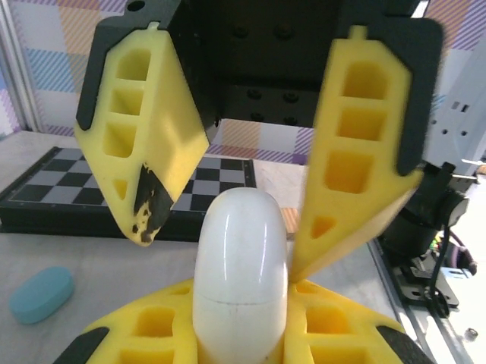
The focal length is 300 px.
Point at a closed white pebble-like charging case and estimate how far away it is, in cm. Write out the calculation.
Position in the image: (241, 265)
Edges: (194, 275), (287, 275)
Size in pixels = 287 - 194 = 93 px
Real size ~ 1.9 cm
Distance from the camera = focal length * real size / size in pixels = 300 * 1.9 / 93 = 6.1 cm
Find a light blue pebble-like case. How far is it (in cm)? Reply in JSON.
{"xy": [42, 294], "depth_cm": 29.8}
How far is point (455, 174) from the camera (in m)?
0.33
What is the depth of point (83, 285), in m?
0.34
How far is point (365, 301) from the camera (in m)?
0.36
